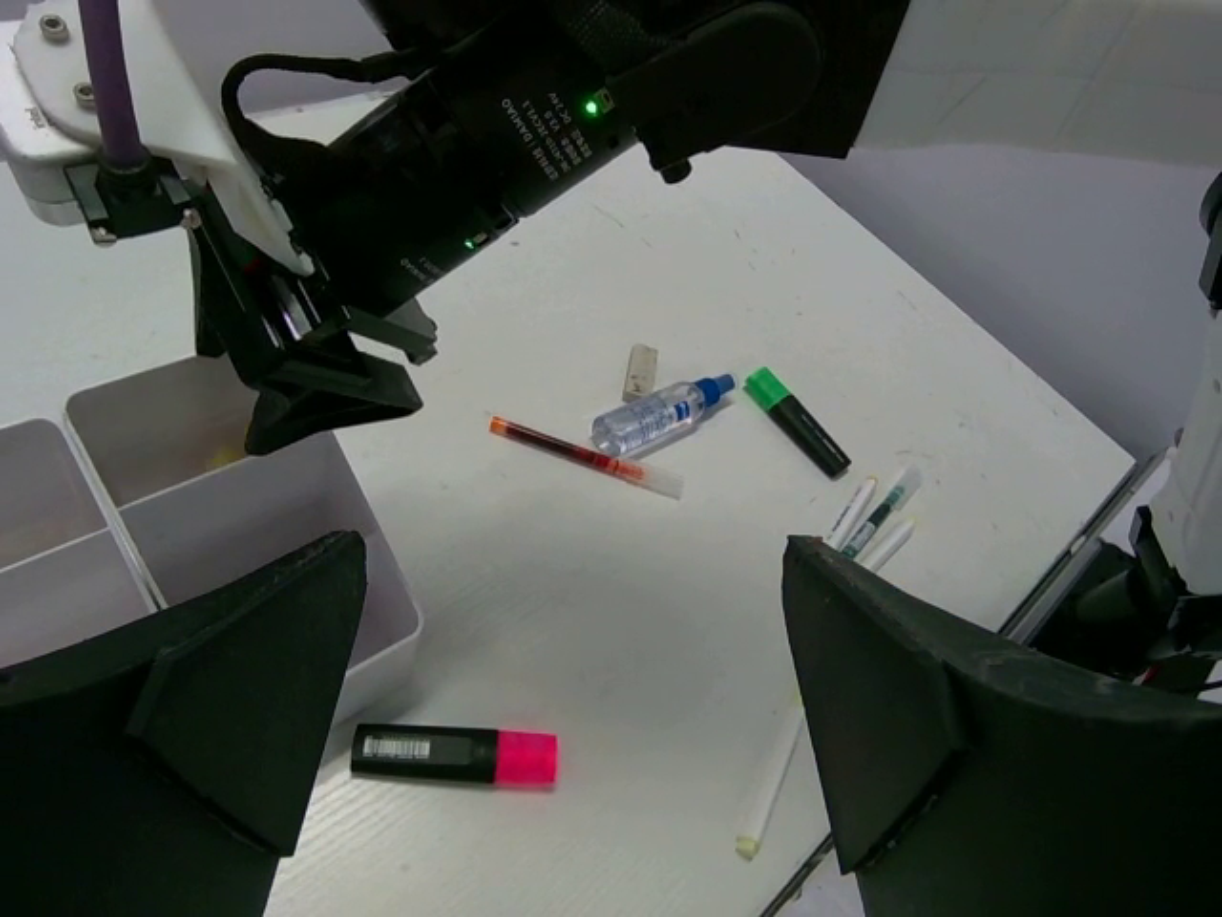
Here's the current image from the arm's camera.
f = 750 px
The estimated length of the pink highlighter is 10 cm.
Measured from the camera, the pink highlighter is 38 cm away.
